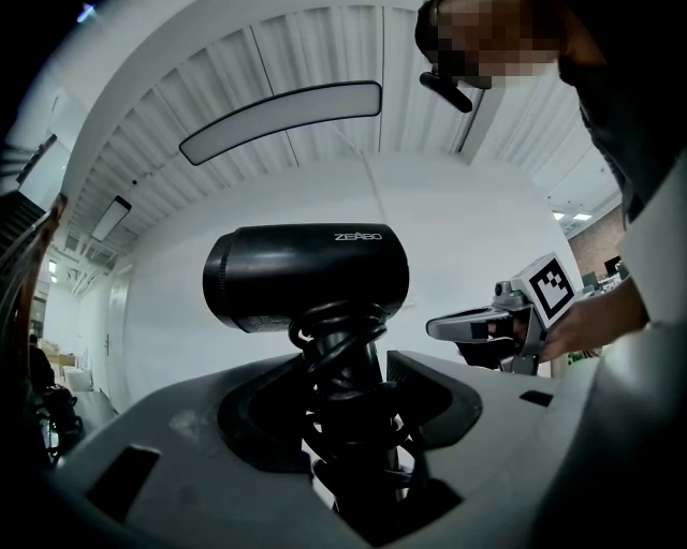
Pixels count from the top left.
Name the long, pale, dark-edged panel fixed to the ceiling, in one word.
Light

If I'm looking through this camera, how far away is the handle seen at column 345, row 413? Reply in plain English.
Estimated at 3.0 in.

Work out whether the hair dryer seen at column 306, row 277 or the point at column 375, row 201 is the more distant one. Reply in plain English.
The point at column 375, row 201 is farther.

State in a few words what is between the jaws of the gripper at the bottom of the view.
A black hair dryer's handle

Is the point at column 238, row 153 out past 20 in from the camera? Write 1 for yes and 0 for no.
1

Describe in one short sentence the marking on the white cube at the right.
It has a black square marker with a blocky white pattern inside.

